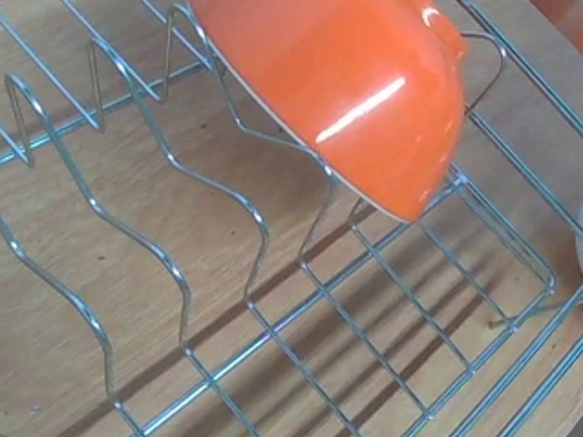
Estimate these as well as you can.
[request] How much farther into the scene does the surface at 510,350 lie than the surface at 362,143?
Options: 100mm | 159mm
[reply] 100mm
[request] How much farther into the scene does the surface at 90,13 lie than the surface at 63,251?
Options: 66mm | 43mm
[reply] 66mm
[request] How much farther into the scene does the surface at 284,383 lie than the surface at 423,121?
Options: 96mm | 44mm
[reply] 44mm
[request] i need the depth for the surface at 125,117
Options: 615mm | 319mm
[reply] 319mm
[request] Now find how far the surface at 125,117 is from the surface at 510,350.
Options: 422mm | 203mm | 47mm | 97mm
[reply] 203mm
